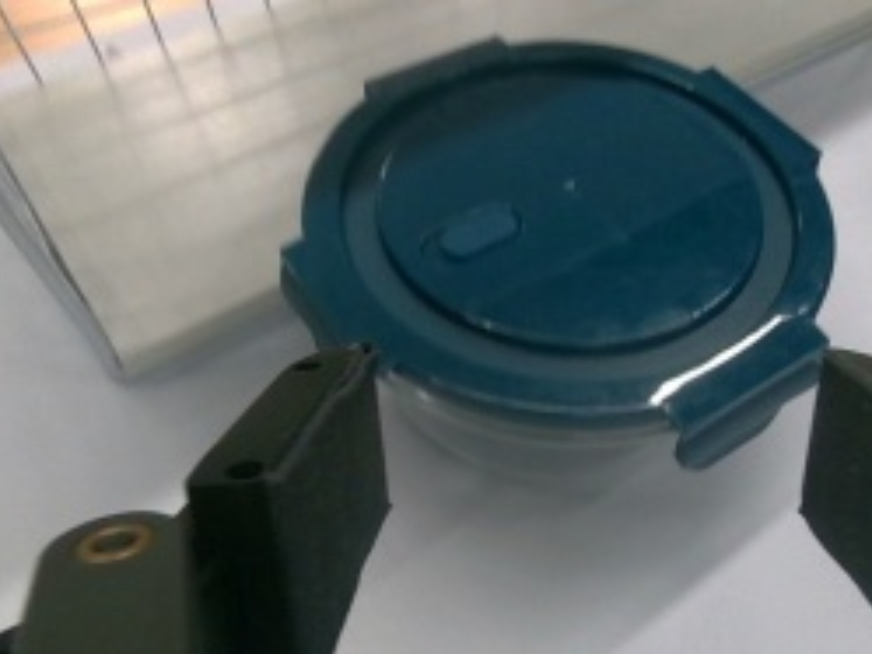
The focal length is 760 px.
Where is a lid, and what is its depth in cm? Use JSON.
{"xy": [569, 243], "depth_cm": 20.1}
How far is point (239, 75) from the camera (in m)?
0.317
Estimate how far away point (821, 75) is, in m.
0.361
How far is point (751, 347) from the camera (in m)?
0.188
